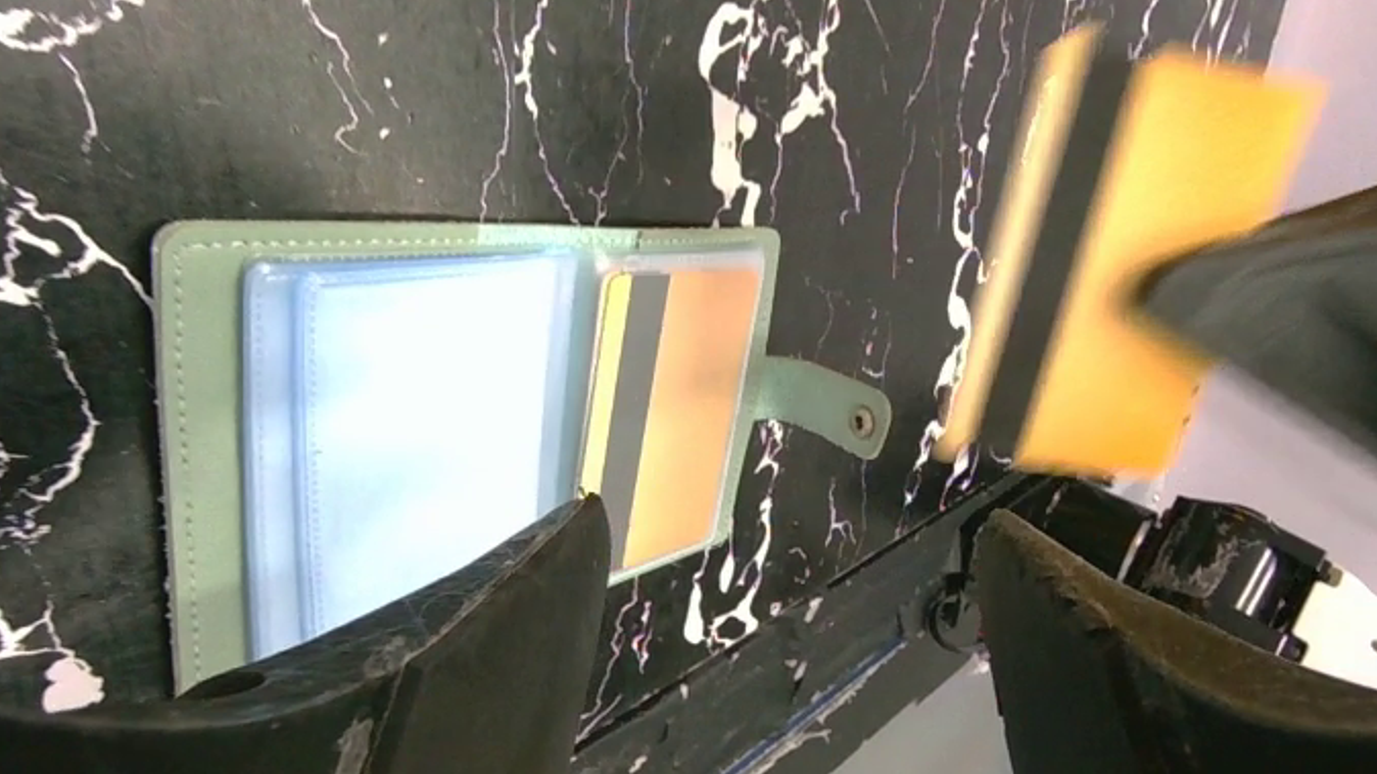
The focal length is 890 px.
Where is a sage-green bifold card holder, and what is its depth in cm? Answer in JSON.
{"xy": [428, 376], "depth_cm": 17.5}
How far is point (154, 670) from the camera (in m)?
0.168
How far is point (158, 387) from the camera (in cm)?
15.0
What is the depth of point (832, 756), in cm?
43.2
